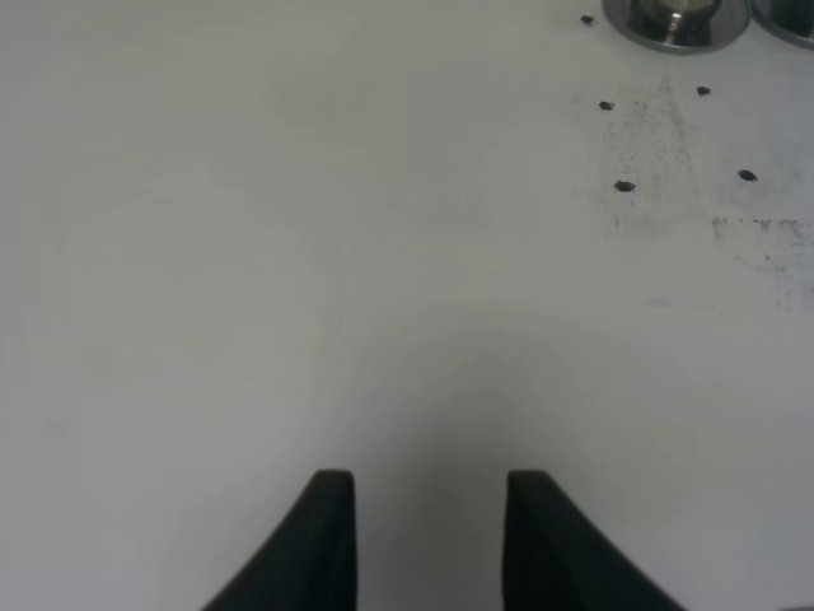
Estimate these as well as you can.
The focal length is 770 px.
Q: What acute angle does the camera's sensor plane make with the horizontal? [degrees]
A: 34
